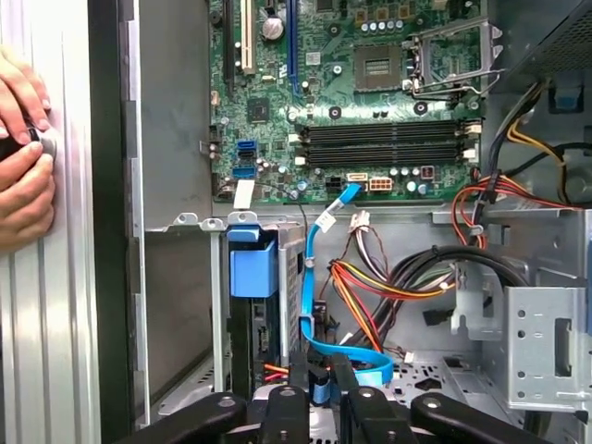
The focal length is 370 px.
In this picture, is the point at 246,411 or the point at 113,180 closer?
the point at 246,411

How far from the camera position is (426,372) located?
1.041 feet

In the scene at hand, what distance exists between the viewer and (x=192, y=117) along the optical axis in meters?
0.32

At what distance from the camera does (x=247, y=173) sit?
0.34 metres

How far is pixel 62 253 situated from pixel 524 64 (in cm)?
47.2

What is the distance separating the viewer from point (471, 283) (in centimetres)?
27.6

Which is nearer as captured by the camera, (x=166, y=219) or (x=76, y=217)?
(x=166, y=219)

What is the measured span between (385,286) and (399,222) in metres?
0.09

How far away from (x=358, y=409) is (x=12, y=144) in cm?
43.3

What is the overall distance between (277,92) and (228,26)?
0.08 m

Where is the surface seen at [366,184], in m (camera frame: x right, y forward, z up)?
(0.062, 0.322, 0.037)

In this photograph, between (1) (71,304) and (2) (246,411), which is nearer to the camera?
(2) (246,411)

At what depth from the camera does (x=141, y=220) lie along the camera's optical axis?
20.4cm

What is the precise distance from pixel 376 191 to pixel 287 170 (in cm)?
8.4

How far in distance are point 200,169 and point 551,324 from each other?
11.22 inches

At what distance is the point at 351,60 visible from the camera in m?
0.33

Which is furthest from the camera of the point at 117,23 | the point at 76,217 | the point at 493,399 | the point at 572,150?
the point at 76,217

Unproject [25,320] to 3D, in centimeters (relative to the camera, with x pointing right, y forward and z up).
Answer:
(-31.1, 41.5, -10.8)

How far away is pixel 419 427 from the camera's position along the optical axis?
101mm

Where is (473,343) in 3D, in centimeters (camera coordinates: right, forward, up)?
(16.1, 33.0, -10.6)

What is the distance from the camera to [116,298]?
7.92 inches

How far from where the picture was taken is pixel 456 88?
304mm

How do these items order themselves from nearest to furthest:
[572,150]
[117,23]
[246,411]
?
[246,411] < [117,23] < [572,150]
